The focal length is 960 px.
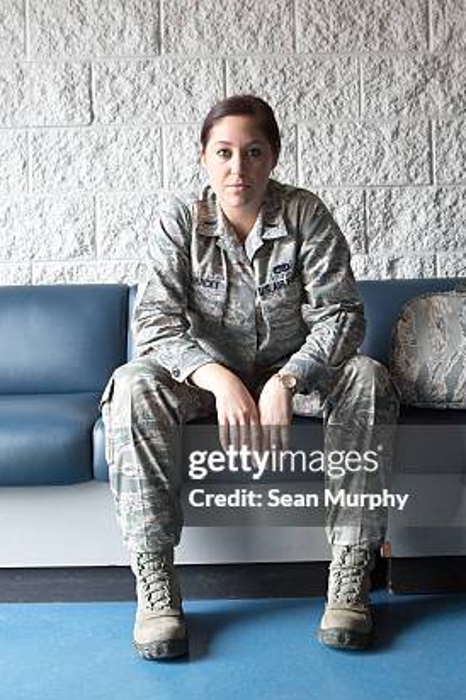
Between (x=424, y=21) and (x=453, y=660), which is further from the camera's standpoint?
(x=424, y=21)

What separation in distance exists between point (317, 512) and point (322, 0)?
1.62 m

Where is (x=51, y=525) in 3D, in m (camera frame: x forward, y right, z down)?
(2.08, -0.39, 0.38)

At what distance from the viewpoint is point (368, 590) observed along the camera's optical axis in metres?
1.89

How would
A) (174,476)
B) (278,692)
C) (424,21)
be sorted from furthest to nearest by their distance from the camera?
(424,21), (174,476), (278,692)

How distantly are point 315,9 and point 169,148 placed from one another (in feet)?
2.00

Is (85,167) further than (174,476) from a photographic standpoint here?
Yes

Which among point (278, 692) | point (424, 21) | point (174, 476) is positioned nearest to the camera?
point (278, 692)

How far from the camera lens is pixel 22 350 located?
2.62 metres

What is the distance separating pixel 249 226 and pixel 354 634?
2.87 feet

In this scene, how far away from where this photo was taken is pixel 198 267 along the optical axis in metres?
2.08

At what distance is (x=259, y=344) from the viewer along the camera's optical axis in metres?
2.10

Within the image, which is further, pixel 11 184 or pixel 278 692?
pixel 11 184

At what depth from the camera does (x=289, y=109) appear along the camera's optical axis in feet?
9.41

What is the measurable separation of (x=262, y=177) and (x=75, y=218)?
100cm

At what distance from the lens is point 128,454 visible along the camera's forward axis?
1.87 meters

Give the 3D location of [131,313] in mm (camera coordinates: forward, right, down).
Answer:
(2669, -282, -102)

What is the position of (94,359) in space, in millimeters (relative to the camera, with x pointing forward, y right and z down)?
(2607, -376, 25)

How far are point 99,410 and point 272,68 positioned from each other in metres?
1.28

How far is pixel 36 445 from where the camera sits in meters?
1.99

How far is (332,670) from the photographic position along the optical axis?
1692mm

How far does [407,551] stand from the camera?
6.83ft

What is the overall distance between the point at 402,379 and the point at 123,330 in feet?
2.91
